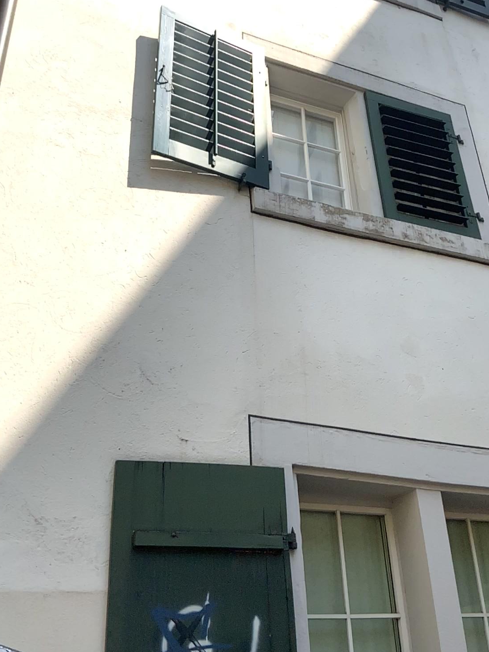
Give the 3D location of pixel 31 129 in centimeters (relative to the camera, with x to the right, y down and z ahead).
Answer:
(-109, -101, 364)

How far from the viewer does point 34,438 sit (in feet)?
9.66

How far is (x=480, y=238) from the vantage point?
471 cm

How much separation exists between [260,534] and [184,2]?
3.44 meters

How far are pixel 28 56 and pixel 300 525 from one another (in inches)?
113

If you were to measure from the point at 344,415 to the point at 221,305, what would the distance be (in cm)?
83

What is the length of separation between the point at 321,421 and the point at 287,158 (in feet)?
6.65

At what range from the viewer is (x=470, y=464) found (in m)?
3.76

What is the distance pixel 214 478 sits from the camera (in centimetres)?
312

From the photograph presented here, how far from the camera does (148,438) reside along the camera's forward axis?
315 centimetres

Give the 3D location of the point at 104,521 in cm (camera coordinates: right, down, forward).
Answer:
(-56, 78, 290)

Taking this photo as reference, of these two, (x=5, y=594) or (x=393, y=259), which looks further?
(x=393, y=259)

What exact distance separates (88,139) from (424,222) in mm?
2264

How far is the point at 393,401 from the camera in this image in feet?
12.3

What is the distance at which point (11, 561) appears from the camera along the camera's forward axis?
107 inches

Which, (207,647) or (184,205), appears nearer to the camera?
(207,647)

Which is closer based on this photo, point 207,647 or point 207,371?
point 207,647

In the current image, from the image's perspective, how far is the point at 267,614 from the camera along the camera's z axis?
296 cm

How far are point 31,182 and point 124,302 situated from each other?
2.50ft

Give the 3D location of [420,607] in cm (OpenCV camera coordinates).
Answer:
(85, 135, 346)

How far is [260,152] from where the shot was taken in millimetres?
4619

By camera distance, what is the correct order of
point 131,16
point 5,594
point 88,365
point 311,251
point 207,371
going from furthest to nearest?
point 131,16, point 311,251, point 207,371, point 88,365, point 5,594

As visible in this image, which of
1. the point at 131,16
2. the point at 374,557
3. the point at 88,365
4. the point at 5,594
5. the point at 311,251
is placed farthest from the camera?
the point at 131,16
